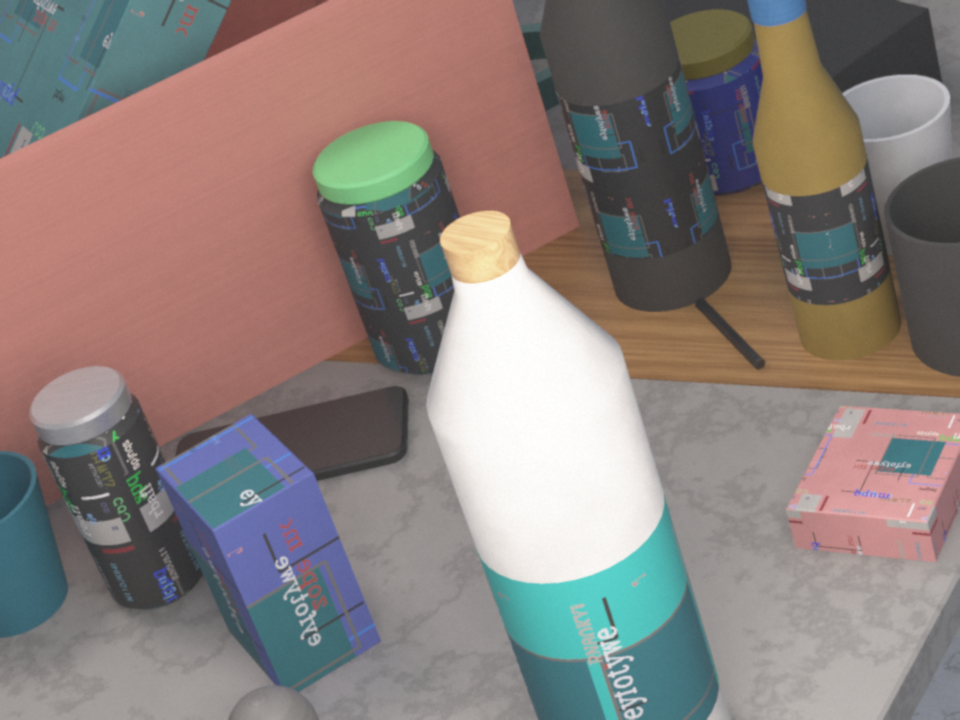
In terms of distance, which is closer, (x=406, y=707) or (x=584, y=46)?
(x=406, y=707)

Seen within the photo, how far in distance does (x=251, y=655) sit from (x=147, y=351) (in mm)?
248

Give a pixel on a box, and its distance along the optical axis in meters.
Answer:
(880, 485), 1.186 meters

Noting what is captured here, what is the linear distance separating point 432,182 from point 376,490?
187 millimetres

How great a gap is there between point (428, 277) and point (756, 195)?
0.802ft

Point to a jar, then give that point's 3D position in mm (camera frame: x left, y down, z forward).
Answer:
(114, 486), at (202, 70, 1262)

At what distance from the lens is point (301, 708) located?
1.16m

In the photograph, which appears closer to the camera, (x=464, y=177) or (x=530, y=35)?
(x=464, y=177)

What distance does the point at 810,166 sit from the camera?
1252mm

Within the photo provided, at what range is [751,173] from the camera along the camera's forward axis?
1493mm

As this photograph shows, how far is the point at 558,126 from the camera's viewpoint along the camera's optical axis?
5.407ft

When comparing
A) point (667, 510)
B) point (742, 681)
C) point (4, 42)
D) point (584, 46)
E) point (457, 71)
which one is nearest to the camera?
point (667, 510)

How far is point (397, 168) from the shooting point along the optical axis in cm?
135.6

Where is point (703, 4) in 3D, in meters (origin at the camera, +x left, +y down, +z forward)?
(-0.156, -0.249, 1.601)

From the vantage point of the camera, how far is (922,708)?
2390mm

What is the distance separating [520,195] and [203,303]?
223 mm

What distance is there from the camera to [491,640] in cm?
121.6

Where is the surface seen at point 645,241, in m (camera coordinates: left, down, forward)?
(-0.100, -0.072, 1.389)

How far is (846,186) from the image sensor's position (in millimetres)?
1264
